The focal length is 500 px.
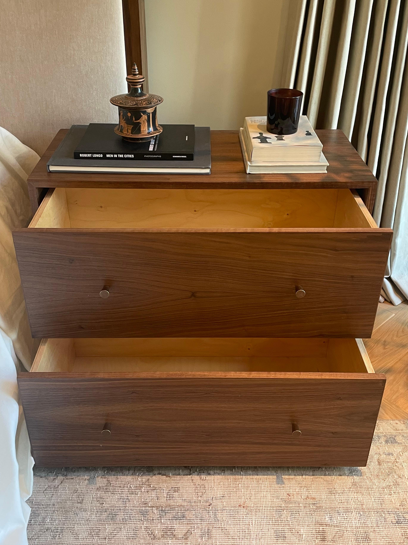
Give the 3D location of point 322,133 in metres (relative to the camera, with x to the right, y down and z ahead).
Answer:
(0.30, -0.35, 1.28)

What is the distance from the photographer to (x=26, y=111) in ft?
4.18

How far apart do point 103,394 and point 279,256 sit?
0.42m

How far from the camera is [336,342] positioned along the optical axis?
126 cm

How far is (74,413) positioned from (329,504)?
0.55 metres

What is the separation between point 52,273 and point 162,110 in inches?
32.7

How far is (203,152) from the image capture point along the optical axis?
3.69ft

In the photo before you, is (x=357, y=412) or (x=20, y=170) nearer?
(x=357, y=412)

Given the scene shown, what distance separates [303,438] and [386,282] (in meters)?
0.79

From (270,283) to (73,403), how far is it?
44cm

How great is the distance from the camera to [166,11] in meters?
1.43

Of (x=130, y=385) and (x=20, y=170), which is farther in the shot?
(x=20, y=170)

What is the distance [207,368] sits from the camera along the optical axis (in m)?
1.33

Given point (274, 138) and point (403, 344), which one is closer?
point (274, 138)

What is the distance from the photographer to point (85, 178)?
3.37 feet

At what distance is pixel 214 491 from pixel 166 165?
2.26ft

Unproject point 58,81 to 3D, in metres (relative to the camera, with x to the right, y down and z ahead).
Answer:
(-0.36, -0.48, 1.26)

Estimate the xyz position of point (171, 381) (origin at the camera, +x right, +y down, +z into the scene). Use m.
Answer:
(-0.06, 0.20, 0.94)

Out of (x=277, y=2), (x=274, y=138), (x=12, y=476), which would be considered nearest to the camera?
(x=12, y=476)

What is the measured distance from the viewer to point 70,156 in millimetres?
1083

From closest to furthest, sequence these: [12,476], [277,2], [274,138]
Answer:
[12,476] → [274,138] → [277,2]

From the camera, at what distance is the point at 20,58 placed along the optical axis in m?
1.22

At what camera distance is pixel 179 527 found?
0.99 m
